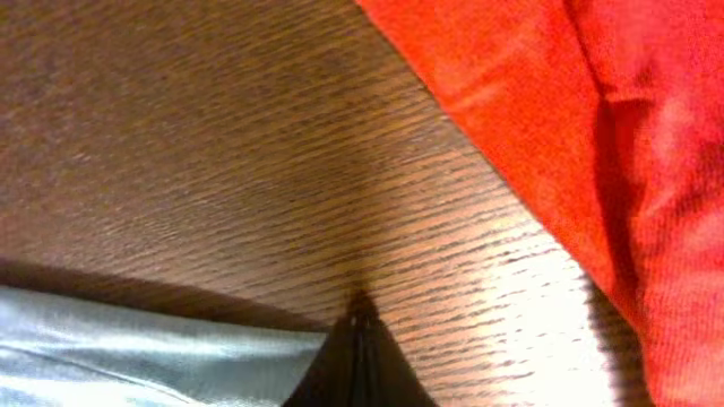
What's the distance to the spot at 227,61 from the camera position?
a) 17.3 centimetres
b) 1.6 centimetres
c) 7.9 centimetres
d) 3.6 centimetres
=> c)
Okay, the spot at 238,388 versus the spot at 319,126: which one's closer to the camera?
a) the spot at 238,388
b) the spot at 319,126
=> b)
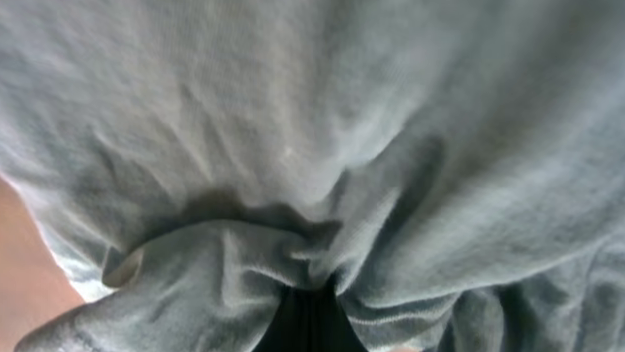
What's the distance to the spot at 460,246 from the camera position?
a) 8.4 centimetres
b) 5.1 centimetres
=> a)
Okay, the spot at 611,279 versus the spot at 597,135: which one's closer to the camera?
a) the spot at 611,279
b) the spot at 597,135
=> b)
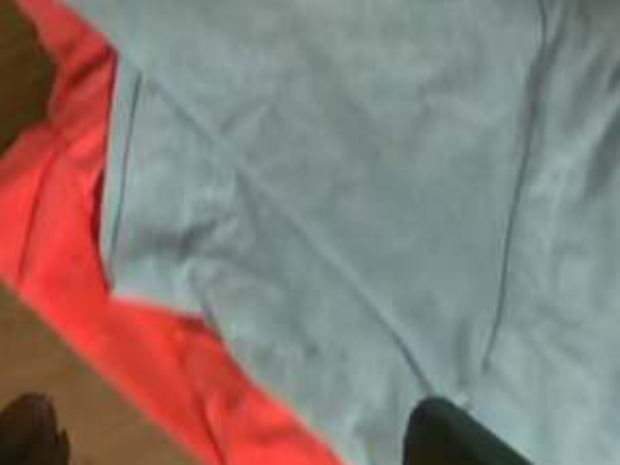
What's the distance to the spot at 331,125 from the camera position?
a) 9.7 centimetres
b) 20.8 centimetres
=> b)
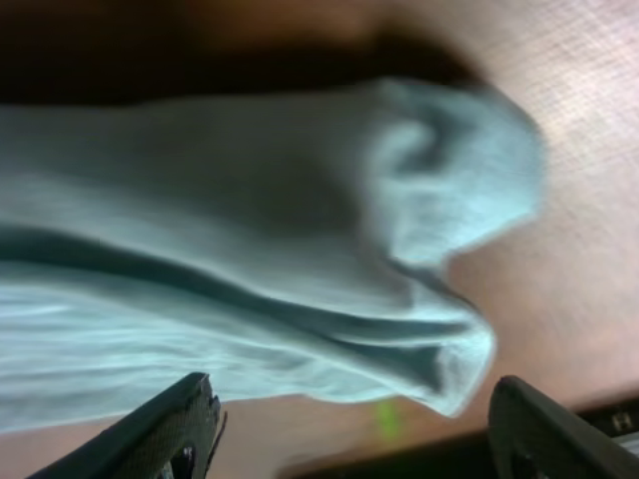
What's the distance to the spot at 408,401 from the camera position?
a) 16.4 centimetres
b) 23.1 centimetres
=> b)
